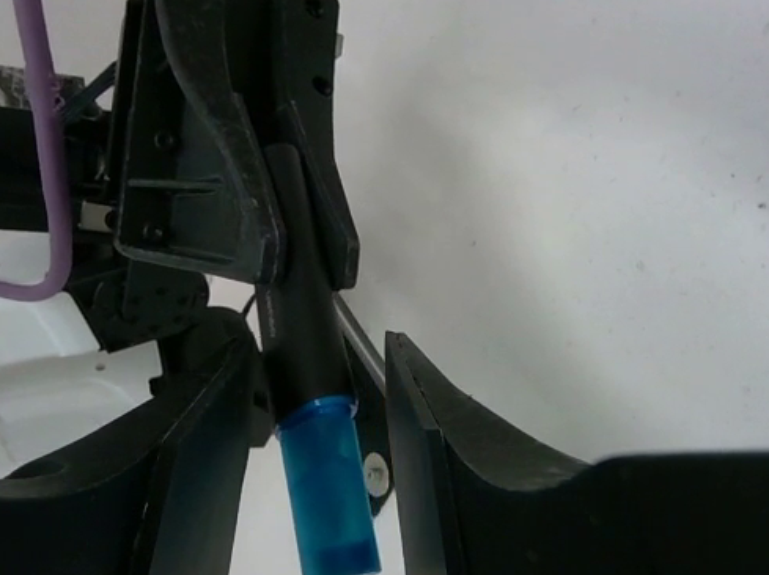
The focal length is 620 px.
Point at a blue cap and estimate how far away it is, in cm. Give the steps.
Location: (335, 541)
Edges: (289, 497), (364, 484)
Size in pixels = √((364 - 289)² + (497 - 484)²) = 76 px
Actual size ≈ 1.5 cm
Distance = focal length × actual size / size in pixels = 620 × 1.5 / 76 = 12.2 cm
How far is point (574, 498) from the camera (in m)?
0.038
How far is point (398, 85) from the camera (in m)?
0.470
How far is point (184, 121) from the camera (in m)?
0.197
